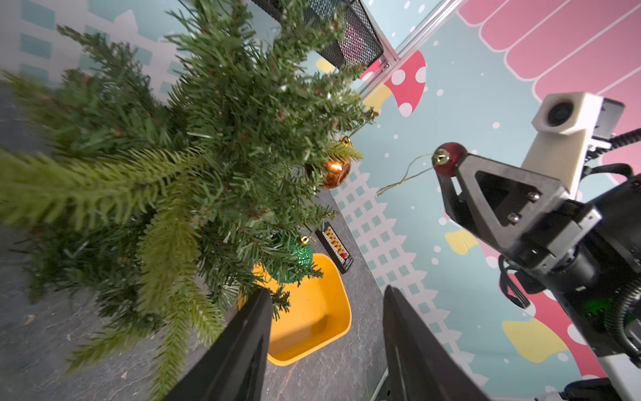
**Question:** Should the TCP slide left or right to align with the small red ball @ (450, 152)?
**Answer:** right

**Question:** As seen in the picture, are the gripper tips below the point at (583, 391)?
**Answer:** no

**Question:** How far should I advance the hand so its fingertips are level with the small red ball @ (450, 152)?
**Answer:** about 11.5 centimetres

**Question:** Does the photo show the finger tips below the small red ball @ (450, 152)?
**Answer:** yes

